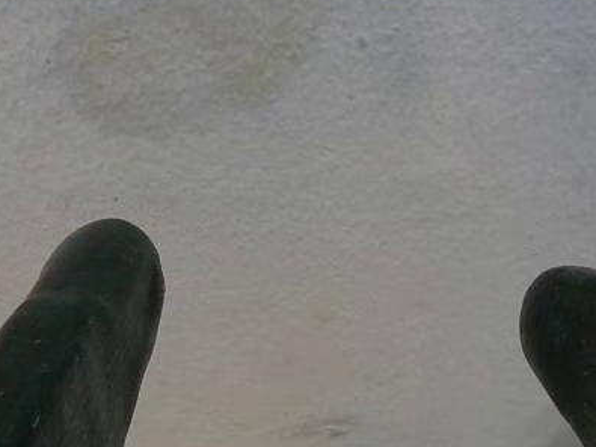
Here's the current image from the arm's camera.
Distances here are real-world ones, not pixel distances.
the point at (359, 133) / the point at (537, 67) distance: 2.2 inches
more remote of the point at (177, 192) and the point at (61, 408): the point at (177, 192)
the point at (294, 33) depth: 6.9 inches
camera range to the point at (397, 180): 8.0 inches
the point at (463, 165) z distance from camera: 8.0 inches
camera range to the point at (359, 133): 7.6 inches
